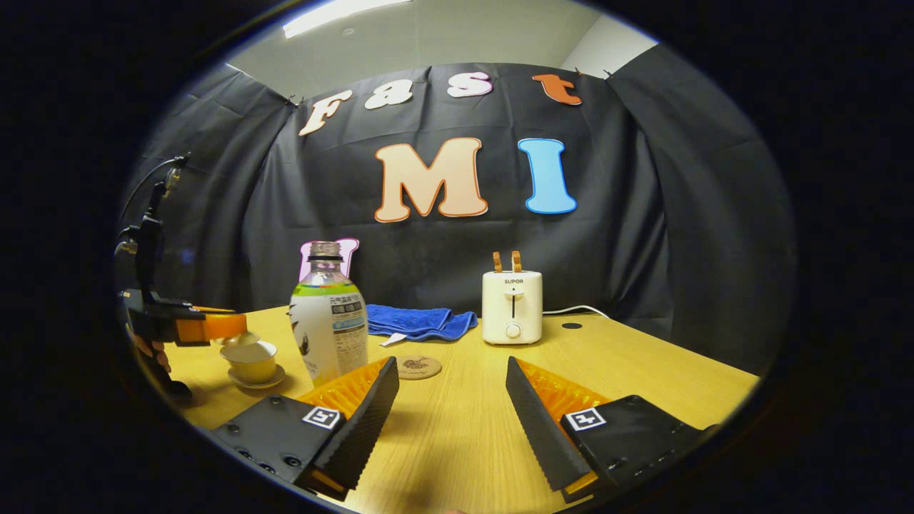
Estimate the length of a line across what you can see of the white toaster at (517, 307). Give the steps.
Physical span ≈ 12.8 cm
Opposite edges: (482, 307), (542, 307)
Span in the image = 542 - 482 = 60 px
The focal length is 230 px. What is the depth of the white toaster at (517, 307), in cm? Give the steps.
Distance from the camera = focal length × physical span / span in the image = 230 × 12.8 / 60 = 49.1 cm
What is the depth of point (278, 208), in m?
0.859
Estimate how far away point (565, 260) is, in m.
0.729
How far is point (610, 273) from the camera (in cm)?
71.8
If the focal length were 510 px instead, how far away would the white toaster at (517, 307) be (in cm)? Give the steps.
Distance from the camera = focal length × physical span / span in the image = 510 × 12.8 / 60 = 108.8 cm
